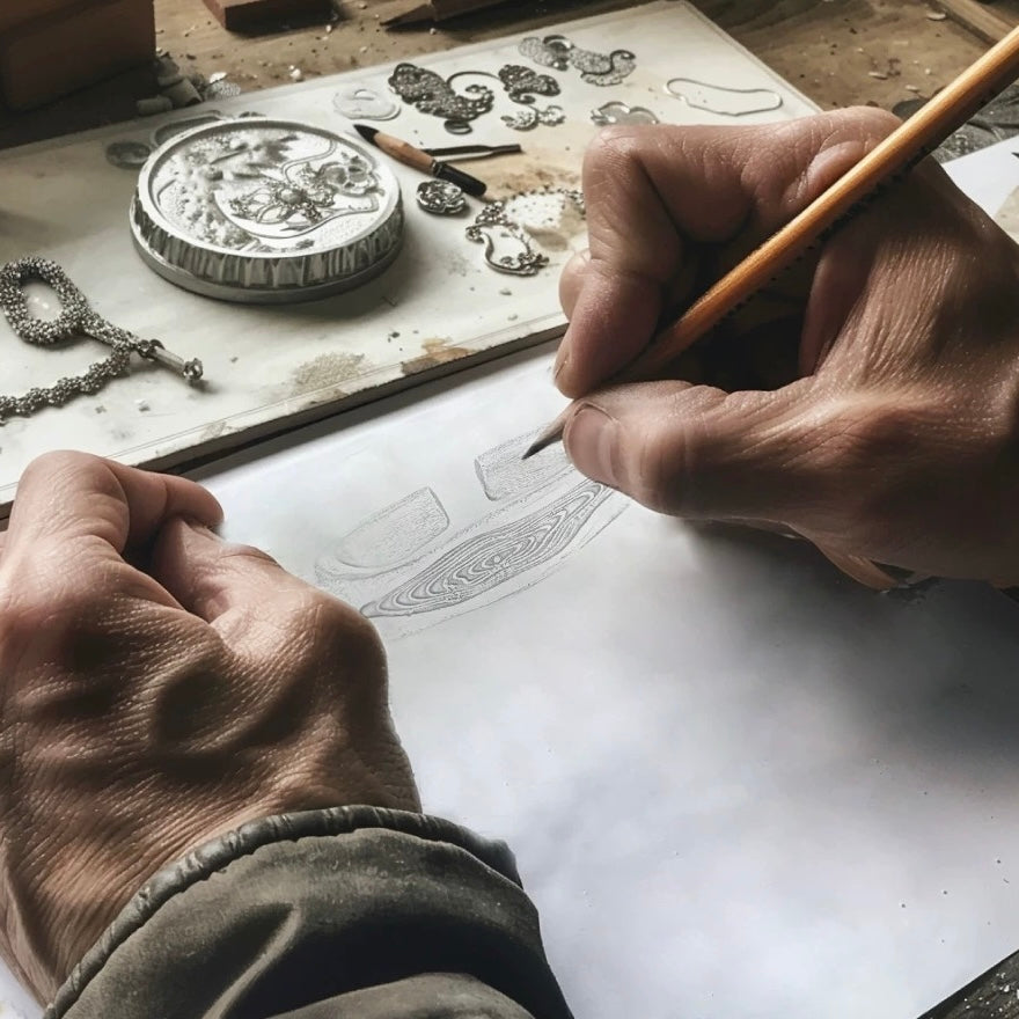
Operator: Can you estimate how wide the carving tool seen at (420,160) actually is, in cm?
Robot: 0.6cm.
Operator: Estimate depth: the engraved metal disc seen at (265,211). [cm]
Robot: 50.6cm.
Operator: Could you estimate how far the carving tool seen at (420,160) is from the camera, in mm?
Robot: 545mm.
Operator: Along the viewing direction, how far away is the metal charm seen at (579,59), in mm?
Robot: 605mm.
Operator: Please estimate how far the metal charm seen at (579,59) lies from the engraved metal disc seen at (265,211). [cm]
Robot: 15.8cm.
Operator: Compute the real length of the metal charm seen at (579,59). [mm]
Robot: 42mm.
